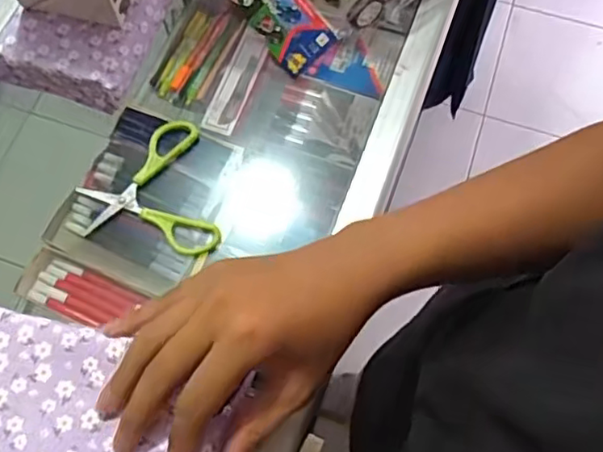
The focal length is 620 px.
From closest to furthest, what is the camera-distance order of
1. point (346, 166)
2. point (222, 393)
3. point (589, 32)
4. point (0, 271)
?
1. point (222, 393)
2. point (346, 166)
3. point (0, 271)
4. point (589, 32)

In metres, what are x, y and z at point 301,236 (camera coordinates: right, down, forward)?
(-0.001, 0.009, 0.667)

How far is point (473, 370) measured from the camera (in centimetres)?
39.0

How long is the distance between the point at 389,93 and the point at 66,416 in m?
0.326

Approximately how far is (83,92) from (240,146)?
0.787 feet

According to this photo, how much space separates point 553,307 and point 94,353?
0.857ft

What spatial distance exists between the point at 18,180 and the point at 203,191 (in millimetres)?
235

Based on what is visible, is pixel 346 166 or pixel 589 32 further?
pixel 589 32

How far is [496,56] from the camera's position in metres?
1.688

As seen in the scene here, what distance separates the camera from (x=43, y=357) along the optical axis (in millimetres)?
365

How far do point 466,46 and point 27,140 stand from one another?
3.167 ft

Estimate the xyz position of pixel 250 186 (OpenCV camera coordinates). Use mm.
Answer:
(-57, -45, 675)

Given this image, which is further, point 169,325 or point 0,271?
point 0,271

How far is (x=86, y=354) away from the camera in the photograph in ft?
1.201

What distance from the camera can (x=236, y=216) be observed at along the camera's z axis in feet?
2.195

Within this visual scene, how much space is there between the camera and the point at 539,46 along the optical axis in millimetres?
1722

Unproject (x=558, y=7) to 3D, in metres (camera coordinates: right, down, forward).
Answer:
(0.723, -0.621, 1.719)

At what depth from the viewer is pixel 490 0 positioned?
1.241 metres

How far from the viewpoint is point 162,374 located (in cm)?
33.0

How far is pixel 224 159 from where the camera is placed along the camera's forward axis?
67.9 cm

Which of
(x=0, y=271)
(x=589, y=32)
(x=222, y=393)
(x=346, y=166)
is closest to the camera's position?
(x=222, y=393)

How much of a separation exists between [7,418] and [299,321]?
0.175 metres
